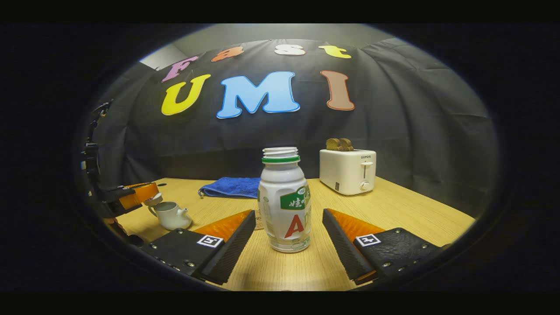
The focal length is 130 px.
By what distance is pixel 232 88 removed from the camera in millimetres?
465

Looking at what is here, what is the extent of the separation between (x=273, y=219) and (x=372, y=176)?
36.1cm

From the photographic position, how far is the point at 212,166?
1.889 ft

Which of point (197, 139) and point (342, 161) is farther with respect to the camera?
point (197, 139)

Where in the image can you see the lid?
(153, 200)

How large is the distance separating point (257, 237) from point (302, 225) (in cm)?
10.5

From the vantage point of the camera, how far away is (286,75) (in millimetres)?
454

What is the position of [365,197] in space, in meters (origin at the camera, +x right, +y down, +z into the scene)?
(0.252, 0.099, 0.322)

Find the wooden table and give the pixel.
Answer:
[393,210]

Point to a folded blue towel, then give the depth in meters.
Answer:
[229, 187], 0.408 meters

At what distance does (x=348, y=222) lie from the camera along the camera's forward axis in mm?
100

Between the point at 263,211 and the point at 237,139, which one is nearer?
the point at 263,211

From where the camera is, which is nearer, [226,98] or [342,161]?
[342,161]

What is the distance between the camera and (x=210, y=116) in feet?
1.657

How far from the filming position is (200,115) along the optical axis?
0.503m

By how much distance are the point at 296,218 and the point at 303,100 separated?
53.6cm

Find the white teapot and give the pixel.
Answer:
[170,215]

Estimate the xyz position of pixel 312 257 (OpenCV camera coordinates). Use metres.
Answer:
(0.045, 0.145, 0.139)

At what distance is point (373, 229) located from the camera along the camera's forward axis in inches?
3.08

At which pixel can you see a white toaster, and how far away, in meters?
(348, 170), 0.337 meters

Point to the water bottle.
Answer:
(285,201)

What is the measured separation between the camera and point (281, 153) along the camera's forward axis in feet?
0.415

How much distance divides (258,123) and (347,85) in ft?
1.646
